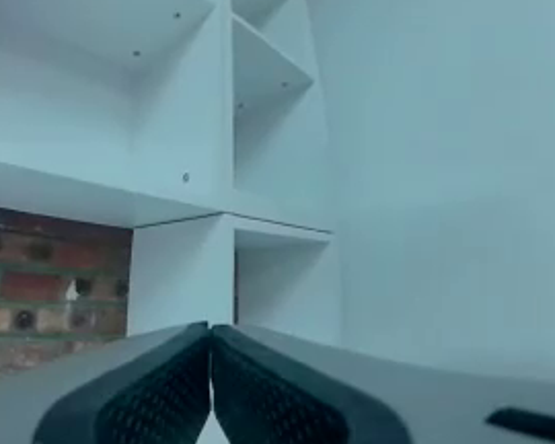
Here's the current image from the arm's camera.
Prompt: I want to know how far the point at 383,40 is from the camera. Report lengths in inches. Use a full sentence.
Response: Seen from the camera, the point at 383,40 lies at a depth of 29.9 in.

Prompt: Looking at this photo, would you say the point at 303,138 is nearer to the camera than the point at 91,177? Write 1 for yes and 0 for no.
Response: 0

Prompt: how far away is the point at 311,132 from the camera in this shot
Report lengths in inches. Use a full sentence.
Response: The point at 311,132 has a depth from the camera of 25.4 in.

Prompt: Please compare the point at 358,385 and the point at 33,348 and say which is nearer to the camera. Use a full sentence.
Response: When the point at 358,385 and the point at 33,348 are compared by distance to the camera, the closer is the point at 358,385.

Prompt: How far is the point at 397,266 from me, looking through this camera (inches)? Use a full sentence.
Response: From the viewpoint of this photo, the point at 397,266 is 27.3 in away.

